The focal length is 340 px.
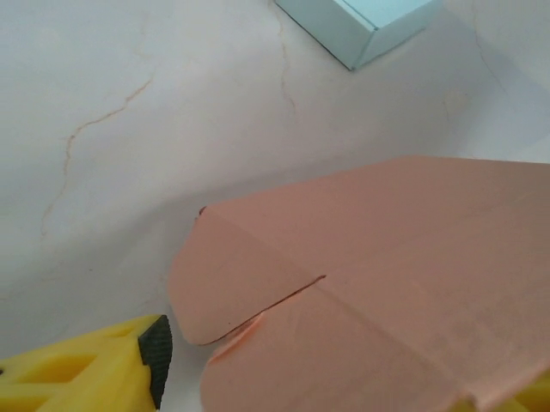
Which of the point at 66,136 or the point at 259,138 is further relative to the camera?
the point at 259,138

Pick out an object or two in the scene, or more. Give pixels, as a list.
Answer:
- pink box (387, 284)

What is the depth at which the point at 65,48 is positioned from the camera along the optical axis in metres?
0.23

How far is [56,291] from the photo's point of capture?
167mm

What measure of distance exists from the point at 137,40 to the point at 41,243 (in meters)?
0.17

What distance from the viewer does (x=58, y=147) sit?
0.20 metres

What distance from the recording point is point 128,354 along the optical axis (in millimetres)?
70

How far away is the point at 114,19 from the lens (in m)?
0.26

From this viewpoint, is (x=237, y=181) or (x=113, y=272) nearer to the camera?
(x=113, y=272)

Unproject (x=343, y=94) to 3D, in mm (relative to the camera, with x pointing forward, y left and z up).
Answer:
(292, -59, 96)

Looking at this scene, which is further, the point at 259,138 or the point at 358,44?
the point at 358,44

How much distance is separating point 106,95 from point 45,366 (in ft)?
0.66

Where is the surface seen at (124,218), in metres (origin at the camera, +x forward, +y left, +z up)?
(0.192, 0.086, -0.007)

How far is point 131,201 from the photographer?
0.20 m

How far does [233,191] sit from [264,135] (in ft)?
0.18

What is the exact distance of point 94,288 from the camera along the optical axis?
0.17 meters

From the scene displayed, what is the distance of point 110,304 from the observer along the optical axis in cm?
17.1

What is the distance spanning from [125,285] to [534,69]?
514 millimetres
